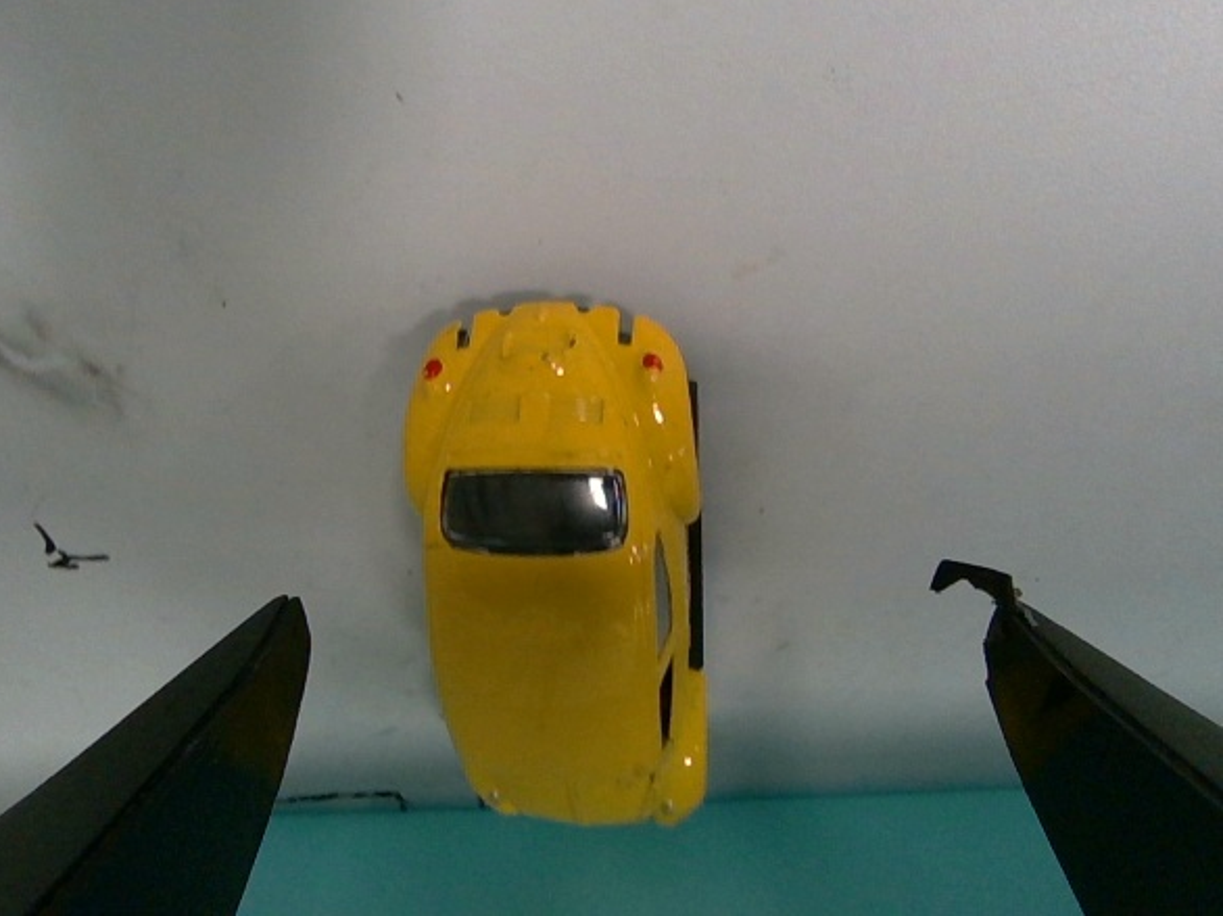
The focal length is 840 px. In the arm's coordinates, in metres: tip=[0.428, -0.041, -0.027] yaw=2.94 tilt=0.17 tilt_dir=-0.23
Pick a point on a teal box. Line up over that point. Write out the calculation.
Teal box: at (827, 860)
Going straight down, the gripper lands at: (635, 545)
Error right in the picture ≈ 0.044 m
Error up in the picture ≈ -0.088 m
Picture right, in the arm's axes = (cos(yaw), sin(yaw)) = (cos(2.94), sin(2.94)) = (-0.980, 0.200)
Picture up, in the arm's axes = (-sin(yaw), cos(yaw)) = (-0.200, -0.980)
Move = error right × picture right + error up × picture up = 0.044 × (-0.980, 0.200) + (-0.088) × (-0.200, -0.980) = (-0.026, 0.095) m
New position = tip + move = (0.428, -0.041) + (-0.026, 0.095) = (0.402, 0.054) m
Distance to move = √((-0.026)² + 0.095²) = 0.098 m
Already lined up (within 0.02 m)? 0.098 ≥ 0.02, so no
